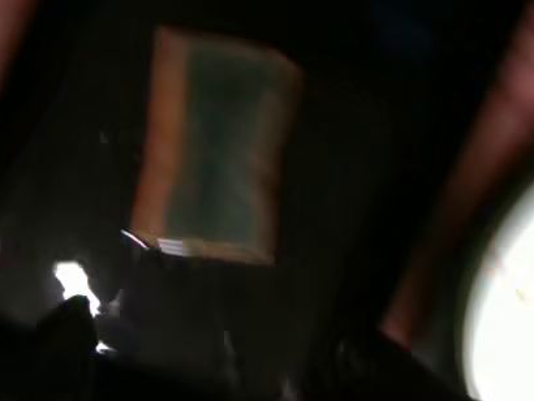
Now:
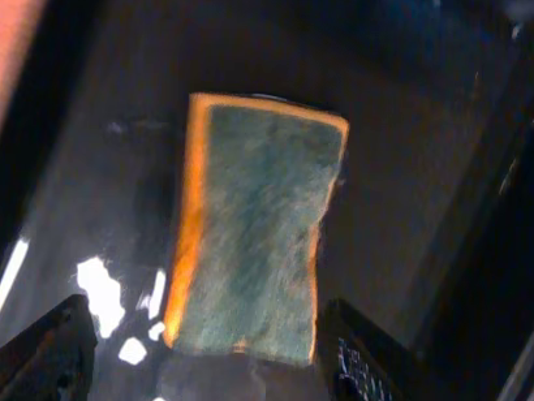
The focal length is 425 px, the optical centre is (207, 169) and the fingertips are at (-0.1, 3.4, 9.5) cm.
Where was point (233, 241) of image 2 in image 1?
[196, 155]
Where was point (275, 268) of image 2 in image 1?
[232, 179]
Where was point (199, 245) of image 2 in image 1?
[168, 158]
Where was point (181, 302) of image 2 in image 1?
[159, 208]
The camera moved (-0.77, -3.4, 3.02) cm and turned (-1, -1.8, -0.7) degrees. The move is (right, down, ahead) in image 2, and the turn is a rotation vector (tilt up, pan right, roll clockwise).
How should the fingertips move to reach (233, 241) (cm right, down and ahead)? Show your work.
In image 1: (196, 155)
Lens distortion: small
With the camera's turn undone = (196, 155) rotated by (1, 1.8, 0.7) degrees = (210, 148)
Disparity in y = 148 − 241 = -93 px
Pixels from centre = 148 − 169 = -21 px
Depth = (focal length × move down − pixels from centre × move ahead) / disparity = (425 × (-3.4) − (-21) × 3.02) / (-93) = (-1445 − (-63.42)) / (-93) = -1381.58 / (-93) = 14.9 cm
Right of the camera = (x − centre x) × depth / focal length = (233 − 207) × 14.9 / 425 = 0.9 cm
Down from the camera = (y − centre y) × depth / focal length = (241 − 169) × 14.9 / 425 = 2.5 cm
Offset = (right, down, depth) − fingertips = (0.9, 2.5, 14.9) − (-0.1, 3.4, 9.5) = (1.0, -0.9, 5.4) cm
Would the fingertips close on that exact spot? no
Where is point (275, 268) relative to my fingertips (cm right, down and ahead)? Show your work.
In image 1: (232, 179)
Lens distortion: small
With the camera's turn undone = (232, 179) rotated by (1, 1.8, 0.7) degrees = (245, 172)
Disparity in y = 172 − 268 = -96 px
Pixels from centre = 172 − 169 = 3 px
Depth = (focal length × move down − pixels from centre × move ahead) / disparity = (425 × (-3.4) − 3 × 3.02) / (-96) = (-1445 − 9.06) / (-96) = -1454.06 / (-96) = 15.1 cm
Right of the camera = (x − centre x) × depth / focal length = (275 − 207) × 15.1 / 425 = 2.4 cm
Down from the camera = (y − centre y) × depth / focal length = (268 − 169) × 15.1 / 425 = 3.5 cm
Offset = (right, down, depth) − fingertips = (2.4, 3.5, 15.1) − (-0.1, 3.4, 9.5) = (2.5, 0.1, 5.6) cm
Would the fingertips close on that exact spot? no
